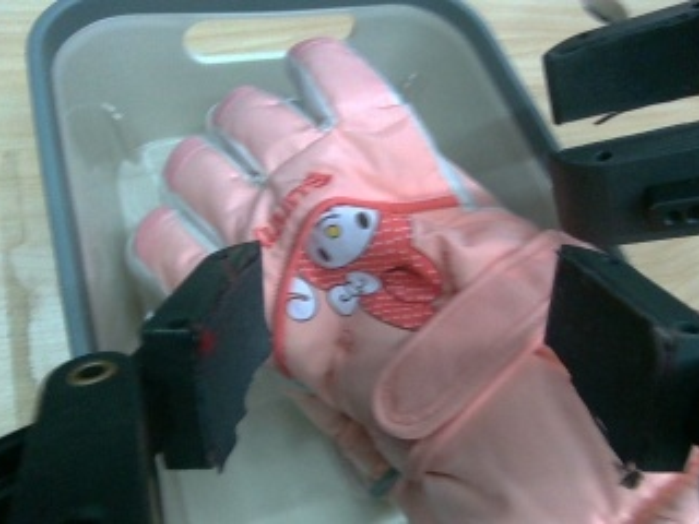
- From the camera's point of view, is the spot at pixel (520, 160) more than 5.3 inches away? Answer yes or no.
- yes
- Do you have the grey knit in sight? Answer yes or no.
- no
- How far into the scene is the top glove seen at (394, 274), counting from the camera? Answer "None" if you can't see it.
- 5.2 inches
